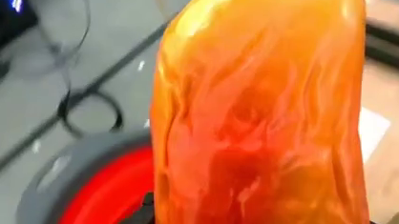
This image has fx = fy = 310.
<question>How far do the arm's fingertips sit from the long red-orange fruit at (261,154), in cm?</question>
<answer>4.9 centimetres</answer>
